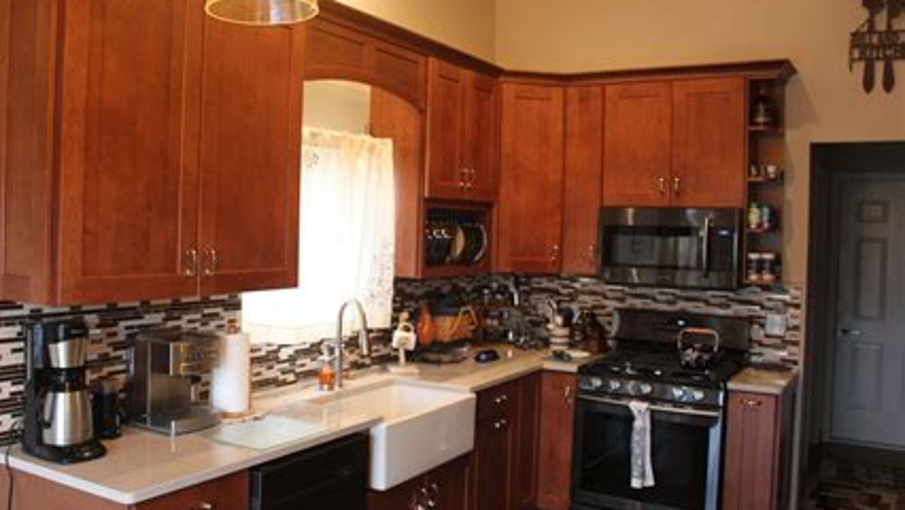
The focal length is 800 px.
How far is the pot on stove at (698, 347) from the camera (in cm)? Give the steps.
Opposite edges: (677, 346), (719, 346)
True size ≈ 23.4 cm
Apparent size = 719 − 677 = 42 px
Distance from the camera = focal length × true size ÷ apparent size = 800 × 23.4 ÷ 42 = 445.7 cm
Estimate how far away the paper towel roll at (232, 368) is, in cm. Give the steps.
Opposite edges: (230, 332), (230, 415)
True size ≈ 30.3 cm
Apparent size = 415 − 332 = 83 px
Distance from the camera = focal length × true size ÷ apparent size = 800 × 30.3 ÷ 83 = 292.0 cm
